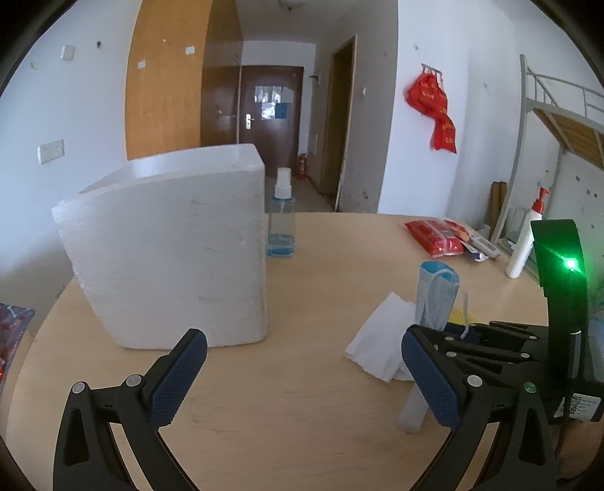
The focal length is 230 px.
Tell me: the point at x=337, y=394 or the point at x=191, y=131, which is nearer the camera?
the point at x=337, y=394
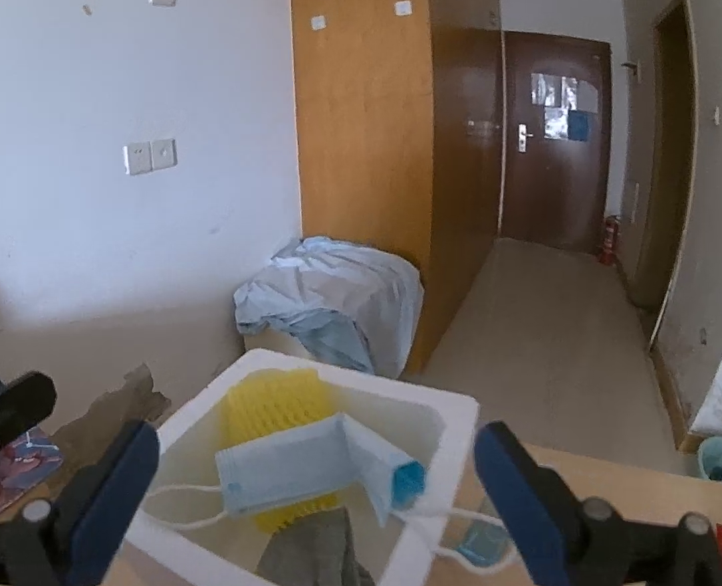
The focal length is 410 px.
Tell me: the point at x=566, y=116 or the point at x=396, y=94, which is nearer the camera?
the point at x=396, y=94
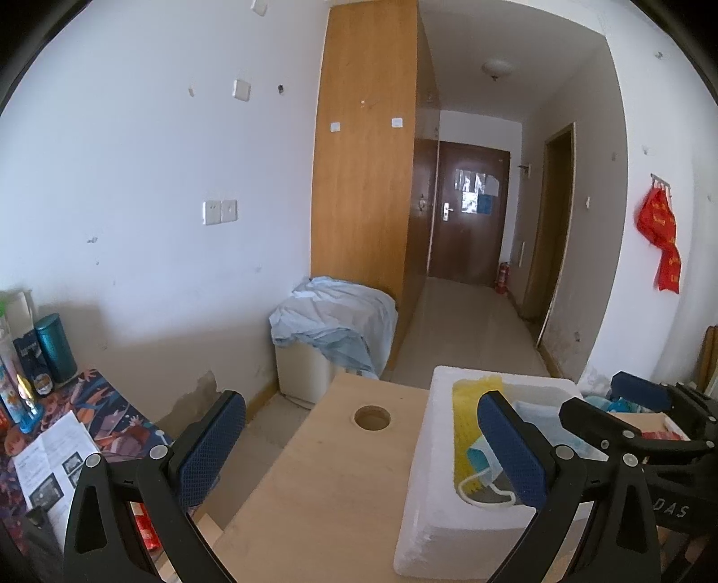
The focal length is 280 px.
Tell me: the point at x=463, y=316 or the point at x=274, y=447, which is nearer the camera?
the point at x=274, y=447
